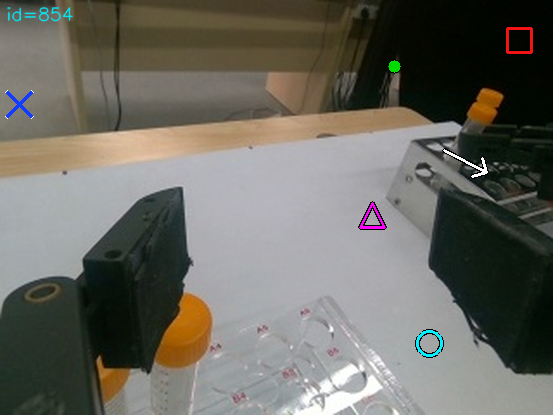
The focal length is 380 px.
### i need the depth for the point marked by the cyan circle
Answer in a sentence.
By my estimate, the point marked by the cyan circle is 276mm from the camera.

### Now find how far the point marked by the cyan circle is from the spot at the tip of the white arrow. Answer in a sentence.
Between the spot at the tip of the white arrow and the point marked by the cyan circle, the distance is 171mm.

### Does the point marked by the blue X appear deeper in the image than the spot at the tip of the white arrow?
yes

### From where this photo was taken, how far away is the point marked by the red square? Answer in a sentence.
The range from the camera to the point marked by the red square is 1049mm.

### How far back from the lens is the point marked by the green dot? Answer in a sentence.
The distance between the lens and the point marked by the green dot is 1527mm.

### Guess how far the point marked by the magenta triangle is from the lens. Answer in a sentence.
Measured from the camera, the point marked by the magenta triangle is 388mm away.

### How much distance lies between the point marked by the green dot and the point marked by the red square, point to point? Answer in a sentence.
The real-world distance between the point marked by the green dot and the point marked by the red square is approximately 528mm.

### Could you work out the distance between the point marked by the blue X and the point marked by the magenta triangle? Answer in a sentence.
The real-world distance between the point marked by the blue X and the point marked by the magenta triangle is approximately 1961mm.

